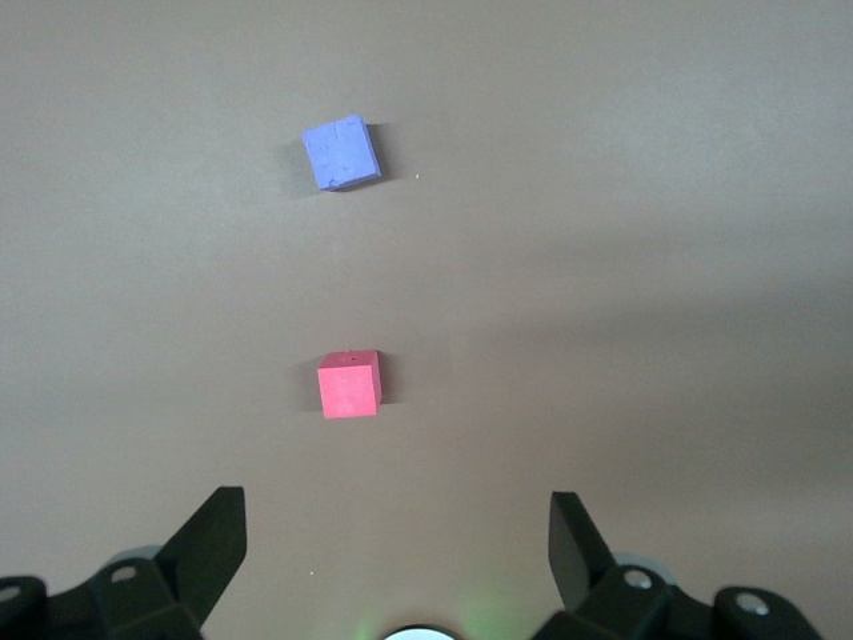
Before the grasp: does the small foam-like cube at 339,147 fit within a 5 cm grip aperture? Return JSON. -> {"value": false}
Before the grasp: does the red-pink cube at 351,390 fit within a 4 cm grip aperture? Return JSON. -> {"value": false}
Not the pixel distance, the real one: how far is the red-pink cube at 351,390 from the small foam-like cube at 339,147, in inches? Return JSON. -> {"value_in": 10.0}
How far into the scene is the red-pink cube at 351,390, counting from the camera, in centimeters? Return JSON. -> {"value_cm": 57.1}
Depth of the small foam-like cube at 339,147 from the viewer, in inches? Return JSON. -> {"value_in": 20.2}
